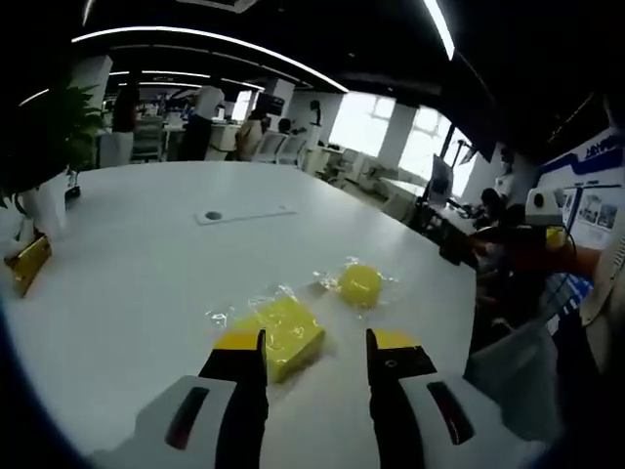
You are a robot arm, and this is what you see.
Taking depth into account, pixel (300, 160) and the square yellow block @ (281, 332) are 3.34 m apart.
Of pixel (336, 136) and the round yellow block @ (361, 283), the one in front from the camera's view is the round yellow block @ (361, 283).
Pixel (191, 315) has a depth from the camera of 0.22 m.
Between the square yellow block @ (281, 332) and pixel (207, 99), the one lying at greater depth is pixel (207, 99).
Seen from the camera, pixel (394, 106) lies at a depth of 4.26 m.
